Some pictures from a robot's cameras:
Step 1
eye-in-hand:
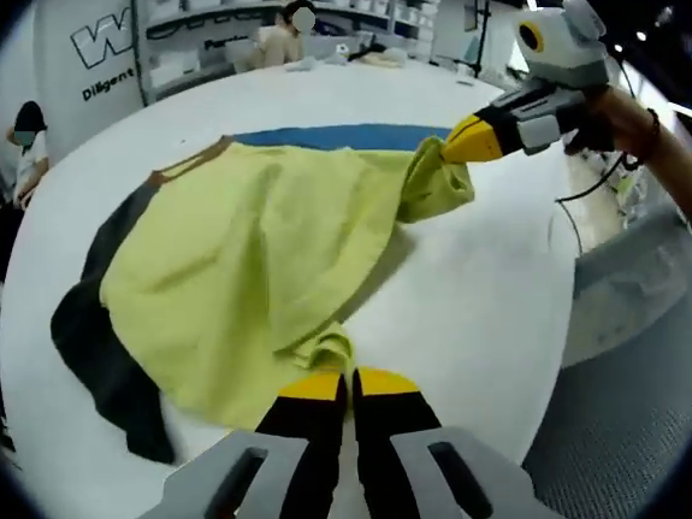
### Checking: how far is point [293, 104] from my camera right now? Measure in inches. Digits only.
18.1

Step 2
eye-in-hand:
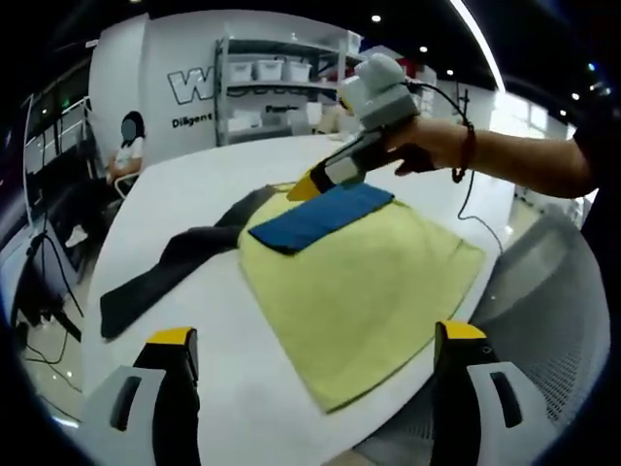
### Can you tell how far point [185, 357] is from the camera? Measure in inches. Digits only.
2.6

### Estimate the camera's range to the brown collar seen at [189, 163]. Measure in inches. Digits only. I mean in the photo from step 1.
11.4

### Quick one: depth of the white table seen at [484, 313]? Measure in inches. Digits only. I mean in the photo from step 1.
7.1

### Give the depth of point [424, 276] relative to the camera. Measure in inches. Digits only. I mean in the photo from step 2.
10.0

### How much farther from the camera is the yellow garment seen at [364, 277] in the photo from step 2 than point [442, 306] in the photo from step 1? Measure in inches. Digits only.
2.8

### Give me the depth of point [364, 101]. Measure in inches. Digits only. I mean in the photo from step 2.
6.6

